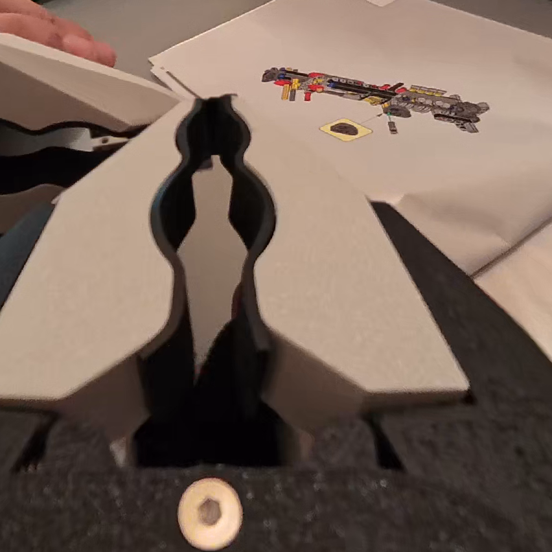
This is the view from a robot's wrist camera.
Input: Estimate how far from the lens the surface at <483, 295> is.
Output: 0.083 m
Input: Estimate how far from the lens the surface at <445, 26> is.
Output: 0.339 m
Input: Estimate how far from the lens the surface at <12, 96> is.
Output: 0.127 m
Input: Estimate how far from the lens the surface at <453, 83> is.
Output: 0.298 m
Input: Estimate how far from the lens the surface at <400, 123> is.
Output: 0.277 m
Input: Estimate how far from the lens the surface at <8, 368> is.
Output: 0.068 m
